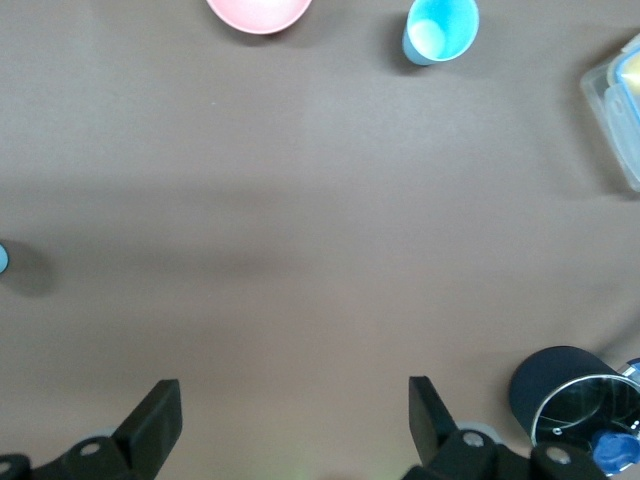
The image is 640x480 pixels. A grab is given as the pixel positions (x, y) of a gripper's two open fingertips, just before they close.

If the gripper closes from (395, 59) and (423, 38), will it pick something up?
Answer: Yes

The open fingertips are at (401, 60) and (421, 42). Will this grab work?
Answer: Yes

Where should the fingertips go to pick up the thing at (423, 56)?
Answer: [[403, 60], [420, 45]]

